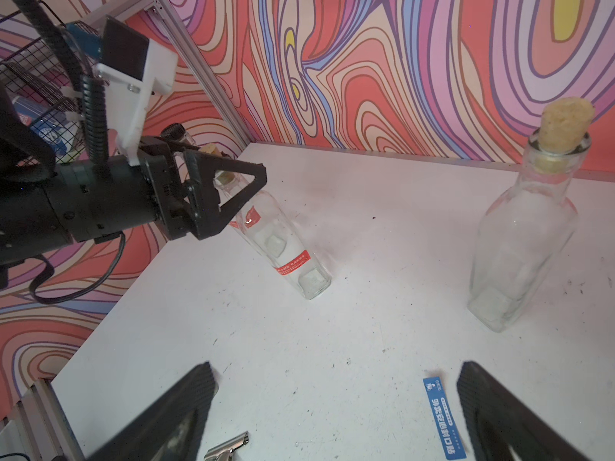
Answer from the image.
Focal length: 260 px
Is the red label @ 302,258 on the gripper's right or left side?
Left
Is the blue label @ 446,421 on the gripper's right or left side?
Right
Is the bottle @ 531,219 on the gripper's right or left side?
Right
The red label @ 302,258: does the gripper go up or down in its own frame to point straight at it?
Down
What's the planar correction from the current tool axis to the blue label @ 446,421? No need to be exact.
Right by 13 cm / down by 23 cm
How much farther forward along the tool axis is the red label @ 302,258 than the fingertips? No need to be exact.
26 cm
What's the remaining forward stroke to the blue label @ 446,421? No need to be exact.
12 cm
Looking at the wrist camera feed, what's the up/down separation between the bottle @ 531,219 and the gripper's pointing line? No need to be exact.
Up by 1 cm
